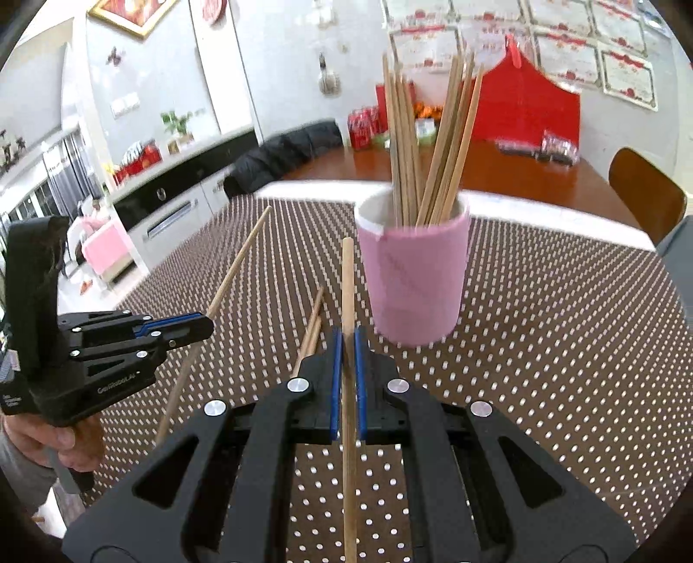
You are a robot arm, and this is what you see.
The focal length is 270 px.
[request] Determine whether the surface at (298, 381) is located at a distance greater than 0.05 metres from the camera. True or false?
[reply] true
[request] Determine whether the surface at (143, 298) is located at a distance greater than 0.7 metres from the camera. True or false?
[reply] false
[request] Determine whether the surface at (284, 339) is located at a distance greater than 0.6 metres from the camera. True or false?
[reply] false
